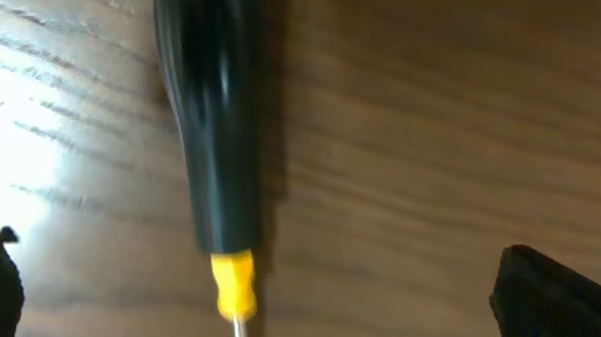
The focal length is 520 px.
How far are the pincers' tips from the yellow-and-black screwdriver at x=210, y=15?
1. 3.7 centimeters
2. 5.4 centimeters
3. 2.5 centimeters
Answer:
2
